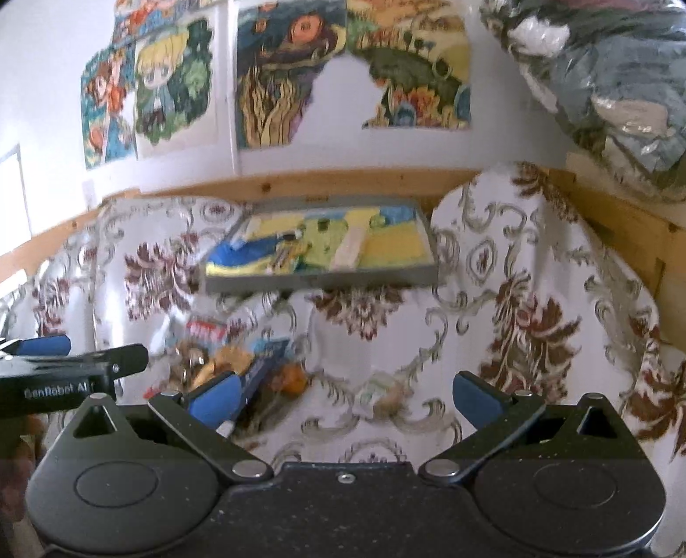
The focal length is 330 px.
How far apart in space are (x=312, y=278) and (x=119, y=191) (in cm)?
64.5

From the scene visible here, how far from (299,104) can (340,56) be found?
143mm

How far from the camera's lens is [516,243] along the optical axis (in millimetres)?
377

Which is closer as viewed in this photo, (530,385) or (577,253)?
(530,385)

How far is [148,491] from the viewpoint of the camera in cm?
4.1

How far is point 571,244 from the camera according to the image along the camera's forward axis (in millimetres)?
370

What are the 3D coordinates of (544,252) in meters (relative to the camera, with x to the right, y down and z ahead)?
(0.246, -0.036, 0.348)

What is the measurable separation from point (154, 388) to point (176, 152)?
2.022 feet

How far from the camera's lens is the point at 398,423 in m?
0.301

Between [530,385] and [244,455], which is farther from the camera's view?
[530,385]

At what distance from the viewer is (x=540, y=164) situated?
63.3 centimetres

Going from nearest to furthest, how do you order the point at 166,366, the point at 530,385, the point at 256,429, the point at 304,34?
the point at 530,385 < the point at 256,429 < the point at 166,366 < the point at 304,34

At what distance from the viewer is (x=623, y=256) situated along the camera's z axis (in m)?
0.379

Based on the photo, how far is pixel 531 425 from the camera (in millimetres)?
67

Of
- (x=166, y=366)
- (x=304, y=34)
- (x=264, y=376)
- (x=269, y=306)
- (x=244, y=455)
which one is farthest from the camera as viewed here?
(x=304, y=34)

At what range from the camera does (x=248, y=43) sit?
595 mm

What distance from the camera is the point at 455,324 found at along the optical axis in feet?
1.328

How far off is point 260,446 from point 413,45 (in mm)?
761

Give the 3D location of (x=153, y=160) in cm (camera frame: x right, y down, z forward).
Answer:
(-50.4, -32.1, 73.0)

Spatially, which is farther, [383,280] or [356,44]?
[356,44]

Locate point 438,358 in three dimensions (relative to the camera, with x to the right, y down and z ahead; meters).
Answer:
(0.114, 0.094, 0.373)

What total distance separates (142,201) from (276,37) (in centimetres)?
46.6

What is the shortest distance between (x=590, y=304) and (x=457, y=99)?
20.97 inches
